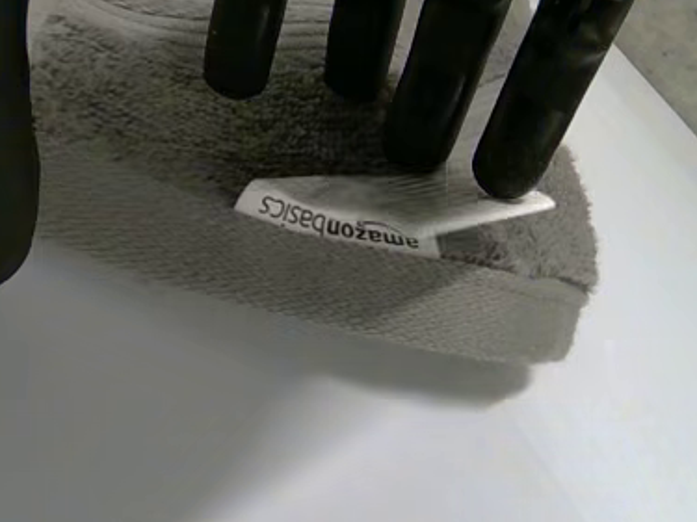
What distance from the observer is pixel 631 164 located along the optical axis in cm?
48.7

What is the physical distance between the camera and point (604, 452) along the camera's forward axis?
0.306m

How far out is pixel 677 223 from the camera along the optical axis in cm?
46.7

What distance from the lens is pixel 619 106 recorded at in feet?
1.828

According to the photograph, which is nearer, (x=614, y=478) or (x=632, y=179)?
(x=614, y=478)

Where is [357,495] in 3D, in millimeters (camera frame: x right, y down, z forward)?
(3, 76, 240)

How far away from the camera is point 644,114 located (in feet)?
1.906

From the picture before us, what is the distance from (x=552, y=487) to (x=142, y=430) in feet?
0.516

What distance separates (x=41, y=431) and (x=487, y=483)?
0.156 m

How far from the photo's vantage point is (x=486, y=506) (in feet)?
0.867

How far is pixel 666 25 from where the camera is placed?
64.8 centimetres

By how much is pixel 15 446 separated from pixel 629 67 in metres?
0.604

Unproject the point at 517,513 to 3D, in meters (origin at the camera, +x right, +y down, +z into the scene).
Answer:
(0.059, 0.090, 0.270)

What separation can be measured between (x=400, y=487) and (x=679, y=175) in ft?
1.254

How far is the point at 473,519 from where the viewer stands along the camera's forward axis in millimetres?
259
